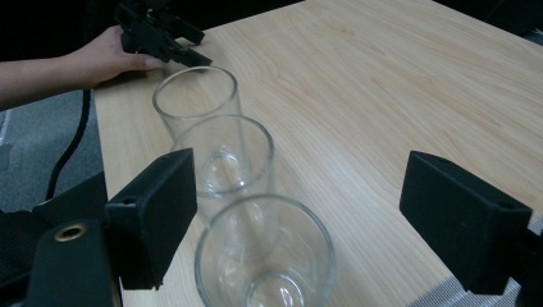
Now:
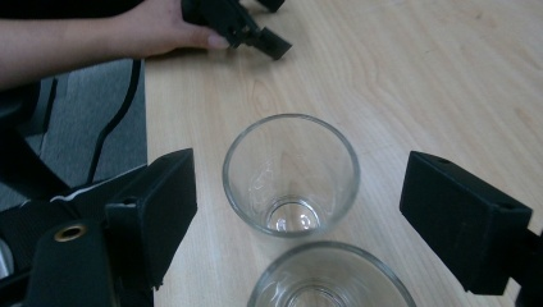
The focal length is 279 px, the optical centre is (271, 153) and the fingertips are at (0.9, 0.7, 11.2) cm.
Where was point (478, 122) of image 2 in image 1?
[349, 89]
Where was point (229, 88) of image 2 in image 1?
[168, 96]
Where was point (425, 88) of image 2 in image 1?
[313, 75]
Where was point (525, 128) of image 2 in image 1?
[379, 88]
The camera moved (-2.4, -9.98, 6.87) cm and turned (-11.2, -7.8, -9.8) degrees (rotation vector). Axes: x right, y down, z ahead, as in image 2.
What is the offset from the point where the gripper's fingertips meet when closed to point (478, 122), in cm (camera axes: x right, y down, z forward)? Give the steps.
Same point in image 1: (349, 89)
Lens distortion: small
With the camera's turn undone = (349, 89) rotated by (11.2, 7.8, 9.8) degrees = (415, 43)
Shift in y = 43 - 122 = -79 px
Pixels from centre = 43 - 153 = -110 px
Depth = (focal length × move down - pixels from centre × move ahead) / shift = (279 × (-9.98) - (-110) × 6.87) / (-79) = (-2784.42 - (-755.7)) / (-79) = -2028.72 / (-79) = 25.7 cm
Right of the camera ≈ 19.3 cm
Down from the camera ≈ -2.9 cm
From the fingertips = (right, down, depth) - fingertips = (19.3, -2.9, 25.7) - (0.9, 0.7, 11.2) = (18.4, -3.6, 14.5) cm
Between the fingers? no
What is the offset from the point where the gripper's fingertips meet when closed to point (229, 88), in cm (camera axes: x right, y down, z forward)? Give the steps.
Same point in image 1: (168, 96)
Lens distortion: small
With the camera's turn undone = (168, 96) rotated by (11.2, 7.8, 9.8) degrees = (220, 25)
Shift in y = 25 - 88 = -63 px
Pixels from centre = 25 - 153 = -128 px
Depth = (focal length × move down - pixels from centre × move ahead) / shift = (279 × (-9.98) - (-128) × 6.87) / (-63) = (-2784.42 - (-879.36)) / (-63) = -1905.06 / (-63) = 30.2 cm
Right of the camera = (x - centre x) × depth / focal length = (229 - 271) × 30.2 / 279 = -4.5 cm
Down from the camera = (y - centre y) × depth / focal length = (88 - 153) × 30.2 / 279 = -7.0 cm
From the fingertips = (right, down, depth) - fingertips = (-4.5, -7.0, 30.2) - (0.9, 0.7, 11.2) = (-5.4, -7.7, 19.0) cm
Between the fingers? no
